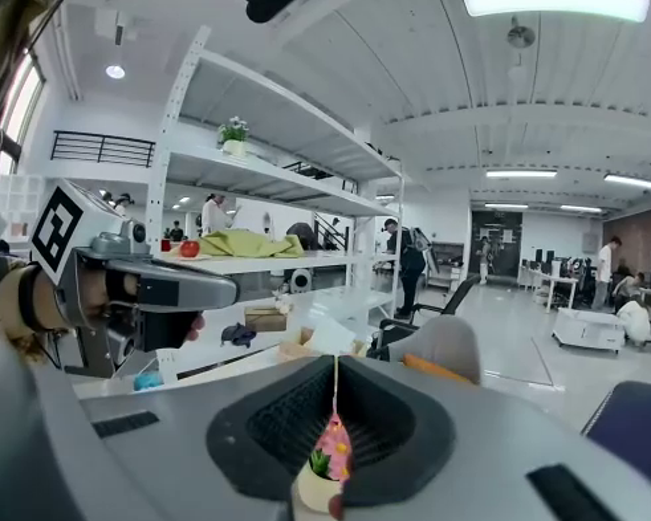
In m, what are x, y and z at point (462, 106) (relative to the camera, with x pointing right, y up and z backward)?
(1.723, 1.959, -1.851)

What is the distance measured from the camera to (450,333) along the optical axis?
0.875 meters

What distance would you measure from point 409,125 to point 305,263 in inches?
107.90

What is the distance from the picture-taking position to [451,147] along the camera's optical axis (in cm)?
293.7

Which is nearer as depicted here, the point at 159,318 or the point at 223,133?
the point at 159,318

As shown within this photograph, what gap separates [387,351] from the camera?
39.94 inches

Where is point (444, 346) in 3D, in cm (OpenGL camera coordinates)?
(60.0, -43.8, -87.5)

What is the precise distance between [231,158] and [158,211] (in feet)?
1.135

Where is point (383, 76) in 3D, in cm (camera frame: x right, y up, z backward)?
(62.4, 201.8, -167.1)

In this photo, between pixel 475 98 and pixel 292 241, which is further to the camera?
pixel 475 98

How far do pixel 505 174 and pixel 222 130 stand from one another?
13.536 ft

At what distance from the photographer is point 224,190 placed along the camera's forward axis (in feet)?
4.142

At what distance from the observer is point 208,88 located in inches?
29.66

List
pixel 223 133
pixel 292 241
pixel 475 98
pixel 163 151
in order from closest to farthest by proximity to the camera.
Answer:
pixel 163 151 < pixel 223 133 < pixel 292 241 < pixel 475 98

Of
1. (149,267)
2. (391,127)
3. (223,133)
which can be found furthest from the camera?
(391,127)

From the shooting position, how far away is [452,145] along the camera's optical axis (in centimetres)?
283.4

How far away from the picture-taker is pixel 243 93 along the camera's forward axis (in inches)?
32.88

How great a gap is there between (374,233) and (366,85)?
5.951 ft

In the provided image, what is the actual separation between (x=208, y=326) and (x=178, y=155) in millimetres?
854

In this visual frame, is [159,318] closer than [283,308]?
Yes

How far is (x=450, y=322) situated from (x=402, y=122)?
288.2 centimetres

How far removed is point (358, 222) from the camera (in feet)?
7.807

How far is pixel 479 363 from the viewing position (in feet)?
2.415
